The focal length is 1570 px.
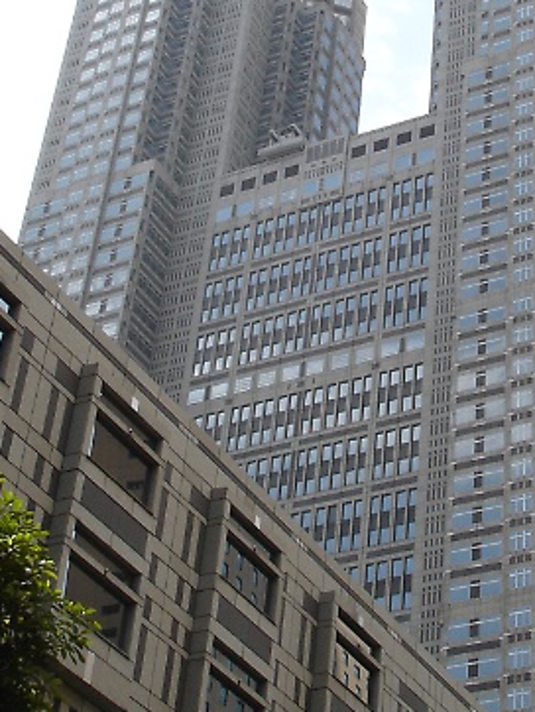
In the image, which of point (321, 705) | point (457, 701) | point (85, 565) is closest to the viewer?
point (85, 565)

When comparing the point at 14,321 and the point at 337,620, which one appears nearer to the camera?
the point at 14,321

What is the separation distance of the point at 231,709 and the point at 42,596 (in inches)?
1234

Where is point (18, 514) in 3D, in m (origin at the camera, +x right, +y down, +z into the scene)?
(-3.29, 2.08, 21.54)

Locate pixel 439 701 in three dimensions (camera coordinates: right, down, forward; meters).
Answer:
(6.88, 13.65, 63.59)

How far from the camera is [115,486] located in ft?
160

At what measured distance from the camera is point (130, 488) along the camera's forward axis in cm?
4988

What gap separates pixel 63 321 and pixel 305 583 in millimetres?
14404

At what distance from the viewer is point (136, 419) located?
50.7 meters

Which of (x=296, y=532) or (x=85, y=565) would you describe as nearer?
(x=85, y=565)

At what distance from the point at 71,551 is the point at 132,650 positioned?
12.5 ft

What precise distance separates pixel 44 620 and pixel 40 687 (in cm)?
81

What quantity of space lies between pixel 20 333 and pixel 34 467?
13.0 ft

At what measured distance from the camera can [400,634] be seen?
62.6 m

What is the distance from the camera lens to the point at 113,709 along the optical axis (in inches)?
1799

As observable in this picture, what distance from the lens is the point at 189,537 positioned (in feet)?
170

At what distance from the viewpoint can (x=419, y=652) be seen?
212ft

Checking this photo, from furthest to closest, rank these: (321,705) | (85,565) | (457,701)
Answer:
1. (457,701)
2. (321,705)
3. (85,565)

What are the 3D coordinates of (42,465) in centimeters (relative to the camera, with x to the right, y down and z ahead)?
(-647, 310, 4653)

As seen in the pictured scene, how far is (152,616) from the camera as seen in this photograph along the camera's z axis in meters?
48.8

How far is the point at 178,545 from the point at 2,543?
3038cm

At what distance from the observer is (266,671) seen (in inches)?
2082
